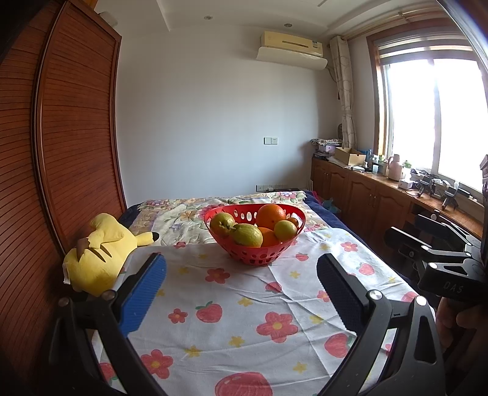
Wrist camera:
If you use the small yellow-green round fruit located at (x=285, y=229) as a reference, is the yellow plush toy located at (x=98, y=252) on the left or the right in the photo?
Left
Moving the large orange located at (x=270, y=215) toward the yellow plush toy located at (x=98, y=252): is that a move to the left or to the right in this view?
Left
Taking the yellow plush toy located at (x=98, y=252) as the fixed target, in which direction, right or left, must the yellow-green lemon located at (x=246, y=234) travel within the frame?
Left
